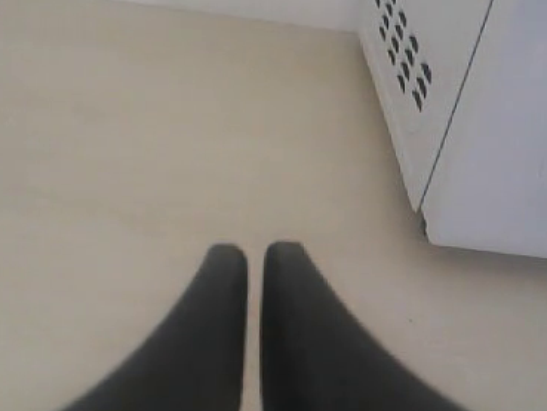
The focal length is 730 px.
At what distance from the camera does the spot at (455, 236) appear?
a) 41.9 cm
b) 145.1 cm
c) 77.9 cm
a) 41.9 cm
At what distance from the camera does the spot at (160, 33) appear?
a) 25.9 cm
b) 63.3 cm
c) 40.5 cm
b) 63.3 cm
At what distance from the camera does the spot at (374, 401) appear?
a) 7.2 cm
b) 4.1 cm
c) 2.3 cm
d) 1.3 cm
a) 7.2 cm
